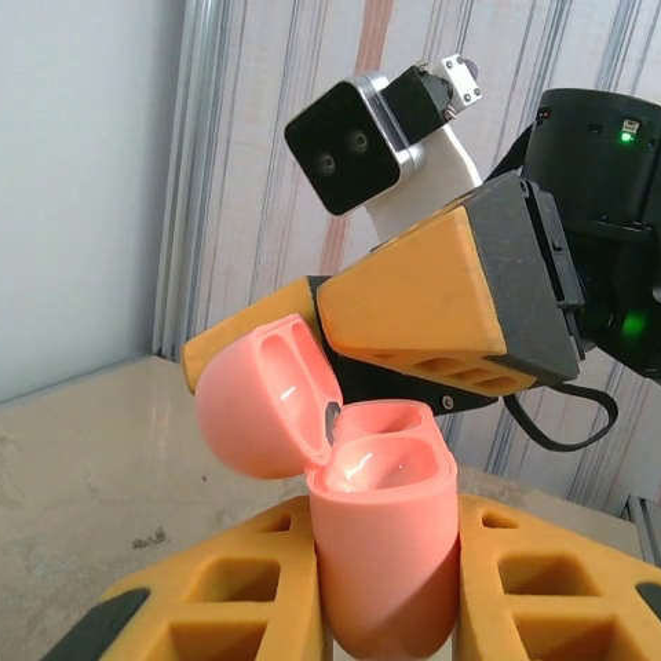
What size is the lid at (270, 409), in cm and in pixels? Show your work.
True size ≈ 2.1 cm
Opposite edges: (238, 341), (300, 473)
Size in the image = √((300 - 238)² + (473 - 341)²) = 146 px
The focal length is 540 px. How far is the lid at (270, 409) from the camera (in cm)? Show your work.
Distance from the camera = focal length × true size / size in the image = 540 × 2.1 / 146 = 7.8 cm
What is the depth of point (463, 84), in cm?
20.4
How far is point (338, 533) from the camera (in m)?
0.069
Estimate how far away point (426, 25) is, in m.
0.675
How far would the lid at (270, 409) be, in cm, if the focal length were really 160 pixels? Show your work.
Distance from the camera = focal length × true size / size in the image = 160 × 2.1 / 146 = 2.3 cm
